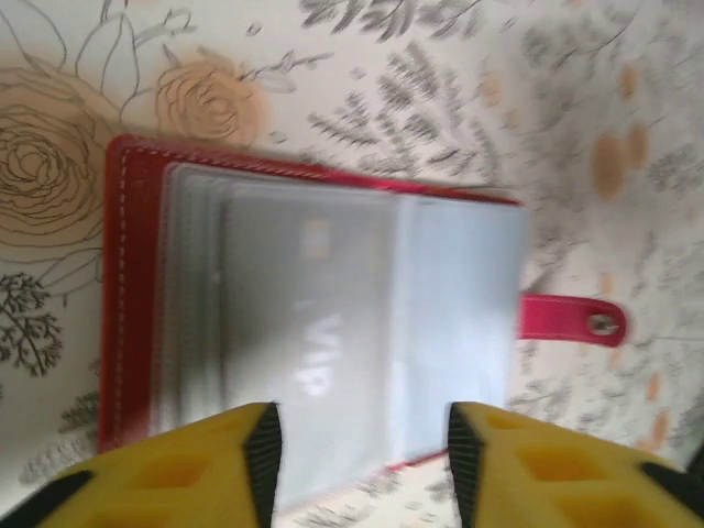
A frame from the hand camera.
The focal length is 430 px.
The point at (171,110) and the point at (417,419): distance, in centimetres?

12.5 centimetres

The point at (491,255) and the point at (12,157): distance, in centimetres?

14.9 centimetres

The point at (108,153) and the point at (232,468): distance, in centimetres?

7.6 centimetres

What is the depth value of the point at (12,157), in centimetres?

9.1 centimetres

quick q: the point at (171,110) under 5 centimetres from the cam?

Nope

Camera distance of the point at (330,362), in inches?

5.1 inches

